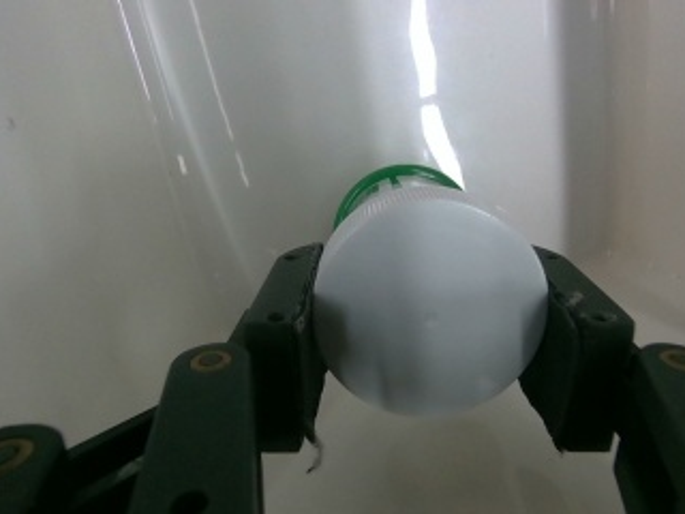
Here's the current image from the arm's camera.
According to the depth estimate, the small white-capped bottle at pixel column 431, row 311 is 8.1 cm from the camera.
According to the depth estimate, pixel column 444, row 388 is 8.4 cm from the camera.
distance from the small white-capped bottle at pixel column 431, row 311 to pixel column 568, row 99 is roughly 11.1 cm
